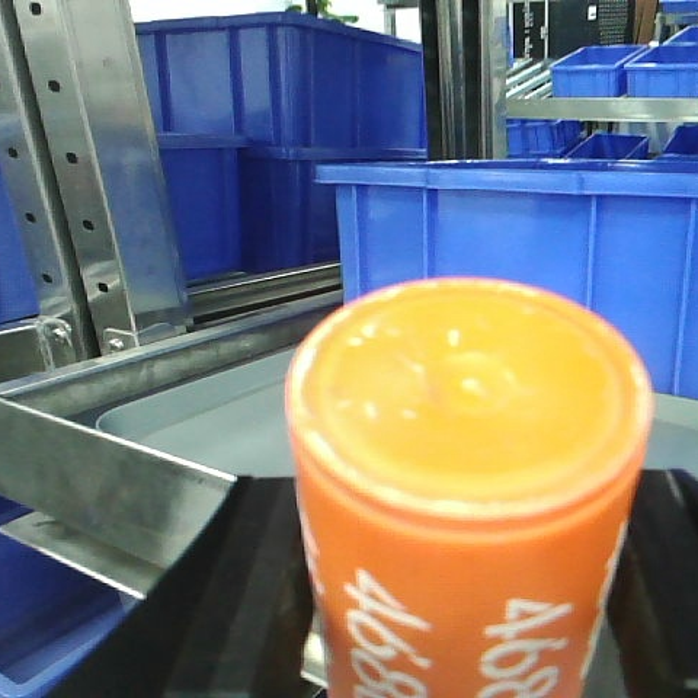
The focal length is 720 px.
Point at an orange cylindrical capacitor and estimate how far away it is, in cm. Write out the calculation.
Pixel: (468, 422)
Edges: (297, 487), (636, 487)
Size in pixels = 636 − 297 = 339 px
Real size ≈ 4.1 cm
Depth = focal length × real size ÷ size in pixels = 720 × 4.1 ÷ 339 = 8.7 cm
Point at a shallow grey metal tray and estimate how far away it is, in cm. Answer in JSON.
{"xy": [205, 422], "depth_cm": 50.0}
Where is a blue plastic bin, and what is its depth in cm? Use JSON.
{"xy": [567, 247], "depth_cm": 53.2}
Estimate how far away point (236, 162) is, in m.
0.920
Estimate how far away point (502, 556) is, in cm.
7.9
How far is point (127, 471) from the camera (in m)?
0.392
